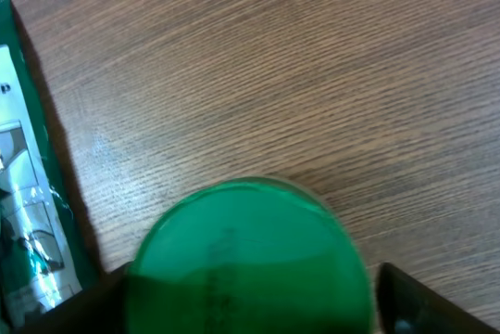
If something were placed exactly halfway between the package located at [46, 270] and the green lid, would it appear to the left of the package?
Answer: no
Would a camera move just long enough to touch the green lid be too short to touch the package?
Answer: yes
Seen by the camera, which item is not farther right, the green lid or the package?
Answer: the package
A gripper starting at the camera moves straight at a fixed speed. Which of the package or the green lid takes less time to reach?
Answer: the green lid
